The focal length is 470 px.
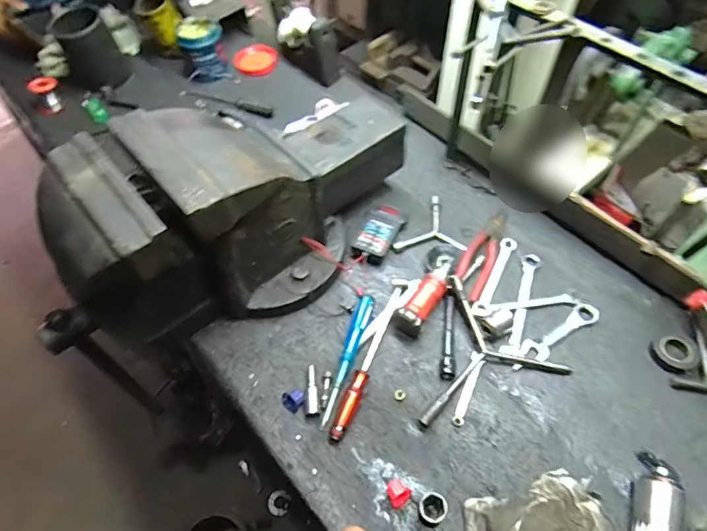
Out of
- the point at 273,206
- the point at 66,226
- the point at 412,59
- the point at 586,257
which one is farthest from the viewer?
the point at 412,59

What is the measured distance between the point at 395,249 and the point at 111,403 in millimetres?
1199

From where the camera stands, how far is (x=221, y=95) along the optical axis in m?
1.009

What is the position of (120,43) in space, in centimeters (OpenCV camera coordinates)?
(-53.4, -50.7, 108.5)

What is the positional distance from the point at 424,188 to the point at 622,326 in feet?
1.284

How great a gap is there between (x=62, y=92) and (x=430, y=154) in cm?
78.6

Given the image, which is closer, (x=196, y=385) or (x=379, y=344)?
(x=379, y=344)

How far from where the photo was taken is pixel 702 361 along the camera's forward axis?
64.7 cm

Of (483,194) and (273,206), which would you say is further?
(483,194)

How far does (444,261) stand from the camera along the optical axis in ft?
2.443

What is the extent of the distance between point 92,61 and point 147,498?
116.0cm

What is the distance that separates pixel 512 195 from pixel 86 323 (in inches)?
42.75

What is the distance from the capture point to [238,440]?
1.390 meters

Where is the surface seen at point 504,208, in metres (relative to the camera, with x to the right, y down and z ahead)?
(0.262, -0.099, 0.823)

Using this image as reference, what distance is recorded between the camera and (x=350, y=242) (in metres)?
0.767

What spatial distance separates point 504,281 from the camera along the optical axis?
746mm

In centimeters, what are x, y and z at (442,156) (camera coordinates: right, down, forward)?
(17.0, -20.9, 90.7)

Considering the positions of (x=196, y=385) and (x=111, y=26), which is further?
(x=196, y=385)

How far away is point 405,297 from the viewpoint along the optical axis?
70.8 cm

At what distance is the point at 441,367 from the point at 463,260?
18.1cm

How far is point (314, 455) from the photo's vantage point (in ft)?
2.024

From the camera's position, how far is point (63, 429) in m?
1.512

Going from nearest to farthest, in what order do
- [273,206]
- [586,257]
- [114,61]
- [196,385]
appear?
[273,206] < [586,257] < [114,61] < [196,385]
